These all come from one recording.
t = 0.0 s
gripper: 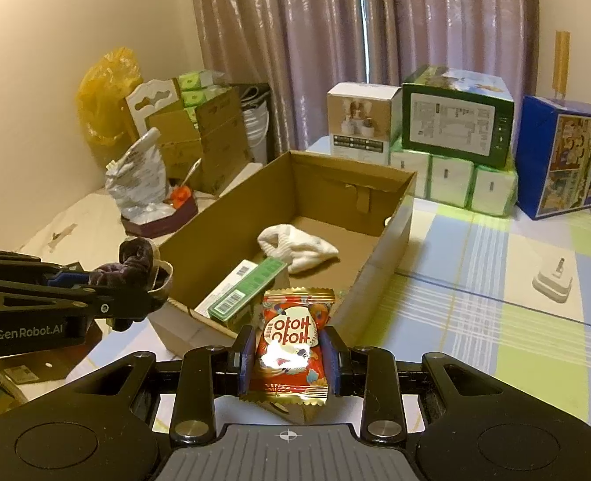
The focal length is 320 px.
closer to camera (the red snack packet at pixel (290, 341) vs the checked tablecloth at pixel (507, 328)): The red snack packet.
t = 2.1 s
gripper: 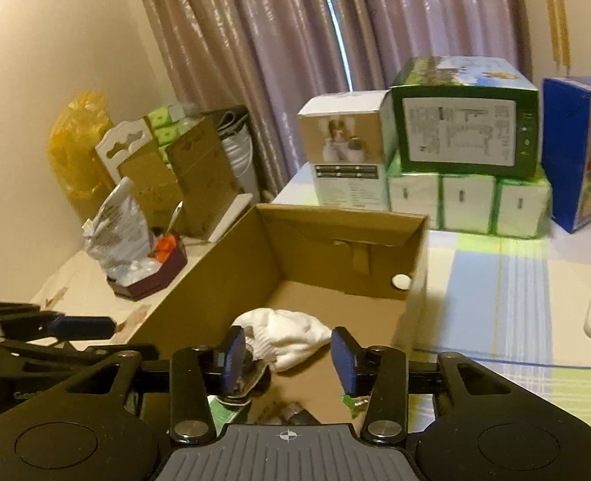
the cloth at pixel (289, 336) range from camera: 33.8 cm.
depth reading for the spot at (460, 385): 6.8 cm.
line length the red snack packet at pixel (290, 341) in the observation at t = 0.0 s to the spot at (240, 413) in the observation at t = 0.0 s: 23.3 cm.
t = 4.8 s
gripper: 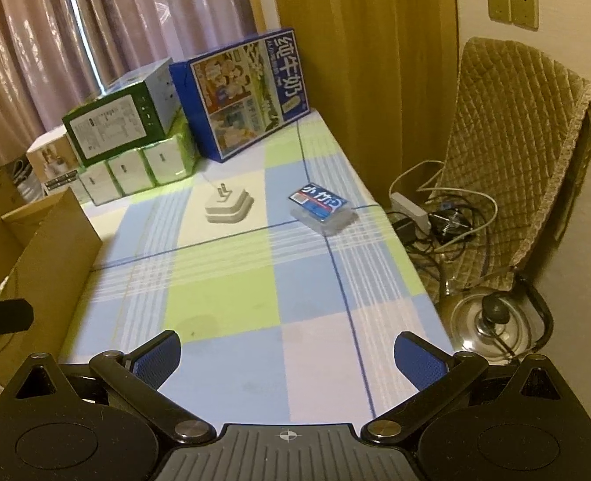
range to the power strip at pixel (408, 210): 82.6 cm.
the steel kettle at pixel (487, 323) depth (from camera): 43.9 cm.
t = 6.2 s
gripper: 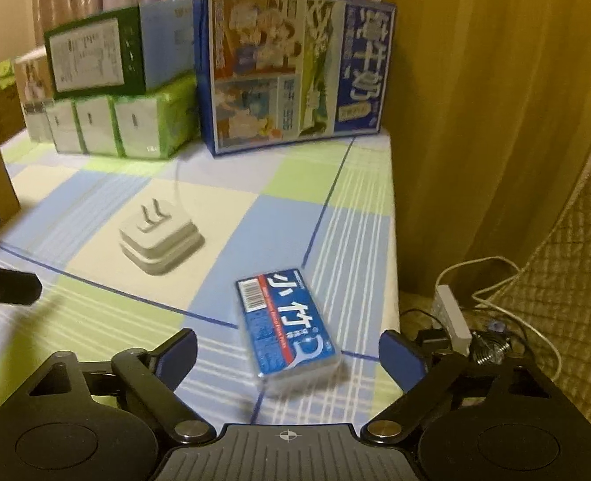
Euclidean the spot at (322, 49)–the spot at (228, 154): 19.7 cm.
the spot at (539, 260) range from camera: 54.4 cm.
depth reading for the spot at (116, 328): 22.6 cm.
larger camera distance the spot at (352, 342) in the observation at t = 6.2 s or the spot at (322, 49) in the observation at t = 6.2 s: The spot at (322, 49) in the observation at t = 6.2 s.
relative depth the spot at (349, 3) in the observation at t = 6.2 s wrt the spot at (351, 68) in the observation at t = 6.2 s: -6.9 cm.
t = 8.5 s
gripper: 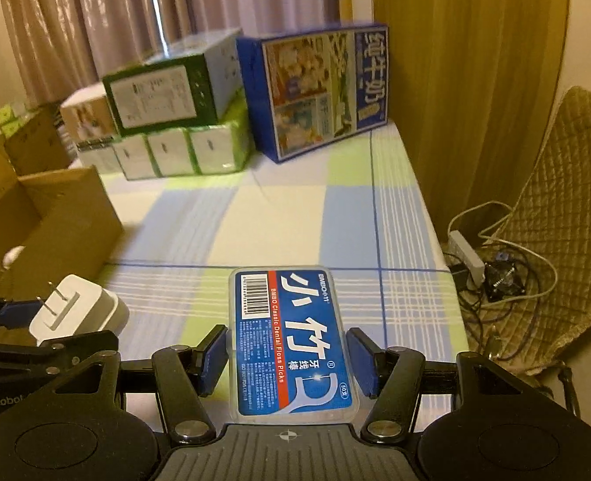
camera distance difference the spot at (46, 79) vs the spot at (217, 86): 88.2 cm.
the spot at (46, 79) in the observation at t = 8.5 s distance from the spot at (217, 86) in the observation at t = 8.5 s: 178.4 cm.
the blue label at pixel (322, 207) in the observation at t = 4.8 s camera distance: 45.0 cm.
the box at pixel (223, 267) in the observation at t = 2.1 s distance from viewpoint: 36.9 cm.
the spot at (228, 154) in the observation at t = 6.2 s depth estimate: 44.1 cm.
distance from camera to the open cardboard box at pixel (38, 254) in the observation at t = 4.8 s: 35.7 cm.
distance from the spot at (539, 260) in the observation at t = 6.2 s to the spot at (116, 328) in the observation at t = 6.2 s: 72.2 cm.
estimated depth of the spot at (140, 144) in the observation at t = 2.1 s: 136.7 cm.
